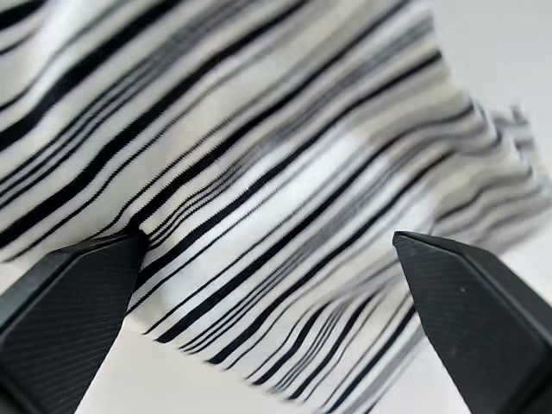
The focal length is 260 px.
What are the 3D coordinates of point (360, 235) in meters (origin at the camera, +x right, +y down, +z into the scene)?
(0.037, 0.006, 0.115)

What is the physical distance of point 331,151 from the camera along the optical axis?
10.1 cm

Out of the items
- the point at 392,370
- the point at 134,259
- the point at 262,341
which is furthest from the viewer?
the point at 392,370

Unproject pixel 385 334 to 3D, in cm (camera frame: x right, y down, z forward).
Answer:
(6.0, 6.1, 14.3)

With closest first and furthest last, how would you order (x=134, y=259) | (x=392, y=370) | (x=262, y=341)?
(x=134, y=259) → (x=262, y=341) → (x=392, y=370)

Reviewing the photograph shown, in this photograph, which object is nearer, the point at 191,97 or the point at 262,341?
the point at 191,97

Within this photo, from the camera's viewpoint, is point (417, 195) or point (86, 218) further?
point (417, 195)

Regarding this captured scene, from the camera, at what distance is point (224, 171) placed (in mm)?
92

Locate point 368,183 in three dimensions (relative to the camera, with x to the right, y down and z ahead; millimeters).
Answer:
(39, -16, 110)

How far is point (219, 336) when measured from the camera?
0.348 ft

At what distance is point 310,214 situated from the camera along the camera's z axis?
0.104m

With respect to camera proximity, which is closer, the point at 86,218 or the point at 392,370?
the point at 86,218

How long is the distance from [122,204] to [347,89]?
0.089 meters

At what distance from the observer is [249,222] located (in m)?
0.097

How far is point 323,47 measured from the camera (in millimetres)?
89

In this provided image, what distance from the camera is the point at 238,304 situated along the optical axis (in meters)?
0.105

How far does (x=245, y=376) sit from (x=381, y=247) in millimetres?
84

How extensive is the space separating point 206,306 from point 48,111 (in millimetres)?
79

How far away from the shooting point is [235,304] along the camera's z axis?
10.5 cm

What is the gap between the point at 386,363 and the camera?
14.9 centimetres

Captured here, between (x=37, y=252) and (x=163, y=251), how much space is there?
3.6 centimetres

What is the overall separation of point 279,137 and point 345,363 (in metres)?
0.118

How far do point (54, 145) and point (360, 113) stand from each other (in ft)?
0.333
